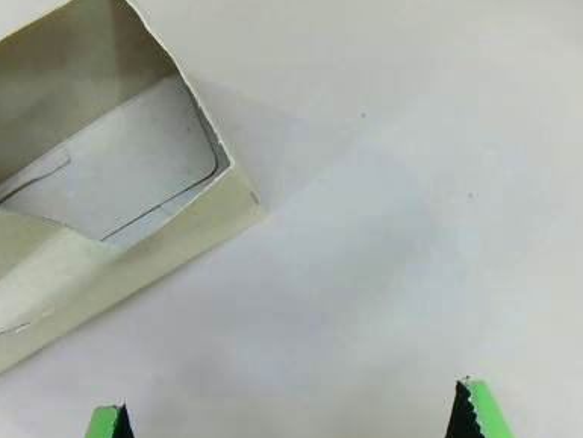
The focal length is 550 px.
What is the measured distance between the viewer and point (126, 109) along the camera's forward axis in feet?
0.838

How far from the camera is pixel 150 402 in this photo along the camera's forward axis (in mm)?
234

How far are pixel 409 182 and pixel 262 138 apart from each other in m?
0.069

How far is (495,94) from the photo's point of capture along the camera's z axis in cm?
24.3

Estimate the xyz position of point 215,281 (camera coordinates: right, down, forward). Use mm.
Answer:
(-33, 27, 240)

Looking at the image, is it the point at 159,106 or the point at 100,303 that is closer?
the point at 100,303

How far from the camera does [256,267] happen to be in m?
0.239

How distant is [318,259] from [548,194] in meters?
0.111

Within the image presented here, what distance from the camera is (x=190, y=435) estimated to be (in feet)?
0.755

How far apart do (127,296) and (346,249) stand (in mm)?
100

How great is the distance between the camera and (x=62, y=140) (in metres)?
0.256

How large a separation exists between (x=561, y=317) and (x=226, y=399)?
15.5 cm

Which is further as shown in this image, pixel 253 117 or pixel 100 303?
pixel 253 117

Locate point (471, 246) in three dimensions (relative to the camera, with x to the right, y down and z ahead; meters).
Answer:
(0.079, 0.011, 0.233)

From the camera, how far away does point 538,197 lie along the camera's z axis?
0.234 m

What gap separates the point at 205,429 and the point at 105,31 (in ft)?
0.568

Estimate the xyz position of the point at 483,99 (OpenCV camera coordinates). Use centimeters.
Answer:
(9.0, -5.7, 24.3)

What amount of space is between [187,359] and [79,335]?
5.4 centimetres

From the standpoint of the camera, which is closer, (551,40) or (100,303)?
(100,303)

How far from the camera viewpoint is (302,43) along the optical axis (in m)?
0.254

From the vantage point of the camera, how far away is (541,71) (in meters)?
0.243
